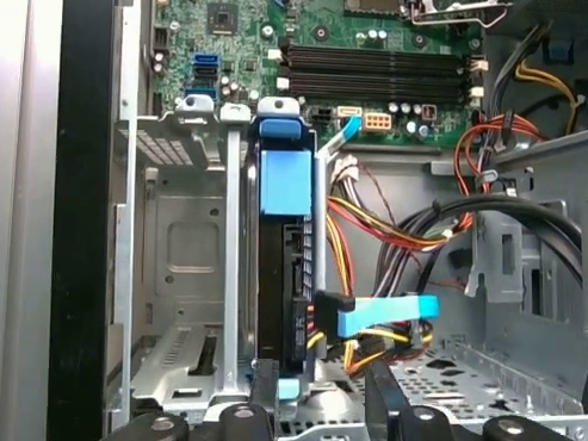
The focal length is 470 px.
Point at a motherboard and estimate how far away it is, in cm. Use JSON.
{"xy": [282, 2], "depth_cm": 33.9}
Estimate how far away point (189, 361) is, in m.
0.23
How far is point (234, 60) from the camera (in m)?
0.34
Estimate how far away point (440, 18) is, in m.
0.35
